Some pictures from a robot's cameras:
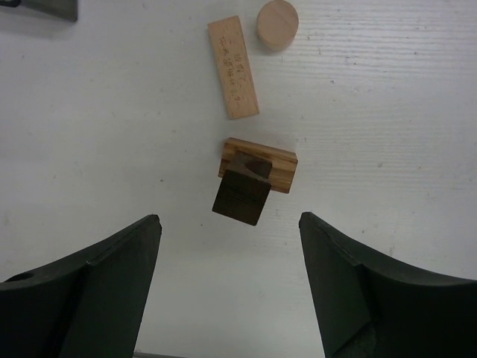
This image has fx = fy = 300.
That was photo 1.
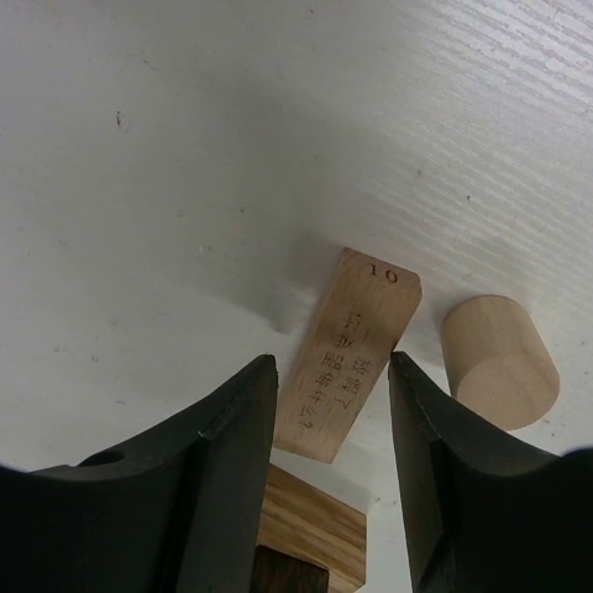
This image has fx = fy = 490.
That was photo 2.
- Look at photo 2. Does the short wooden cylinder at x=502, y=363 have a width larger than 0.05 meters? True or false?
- false
